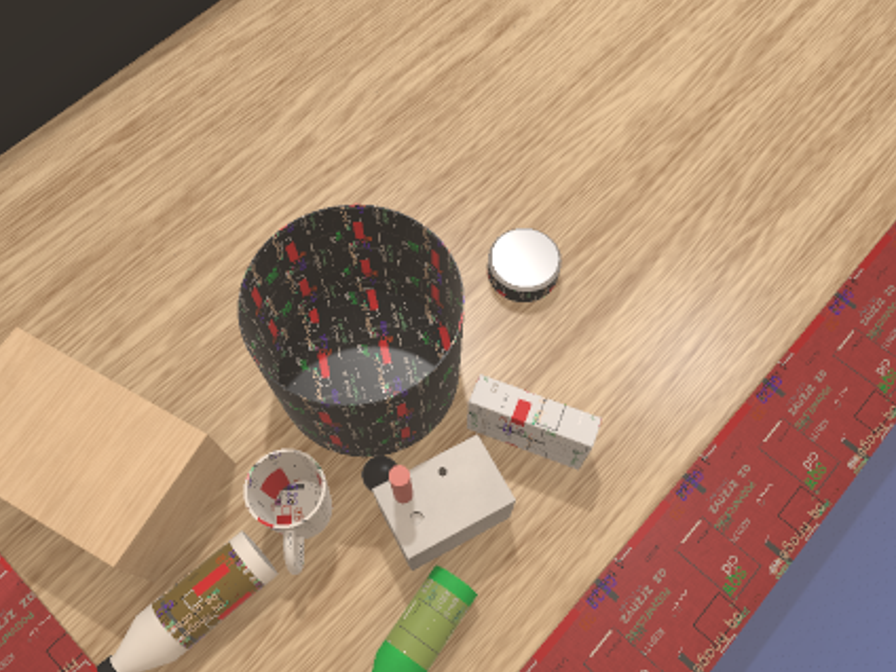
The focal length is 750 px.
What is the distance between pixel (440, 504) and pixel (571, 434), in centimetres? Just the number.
14.5
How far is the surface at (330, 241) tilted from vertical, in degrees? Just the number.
0
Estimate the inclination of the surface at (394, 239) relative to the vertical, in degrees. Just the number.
0
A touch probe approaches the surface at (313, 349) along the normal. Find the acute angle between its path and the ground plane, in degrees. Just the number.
90
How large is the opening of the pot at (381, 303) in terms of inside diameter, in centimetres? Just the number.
20.7
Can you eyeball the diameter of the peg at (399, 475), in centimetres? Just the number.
1.9
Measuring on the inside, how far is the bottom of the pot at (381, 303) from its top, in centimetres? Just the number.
16.5
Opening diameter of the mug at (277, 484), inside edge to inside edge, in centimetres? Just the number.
7.1
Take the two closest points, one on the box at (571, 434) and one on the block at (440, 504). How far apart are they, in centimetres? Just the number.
2.7
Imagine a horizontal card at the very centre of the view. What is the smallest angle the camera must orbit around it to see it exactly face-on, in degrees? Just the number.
25
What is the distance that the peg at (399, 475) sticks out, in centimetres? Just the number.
6.7
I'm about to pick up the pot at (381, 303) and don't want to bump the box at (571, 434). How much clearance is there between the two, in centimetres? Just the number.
2.4
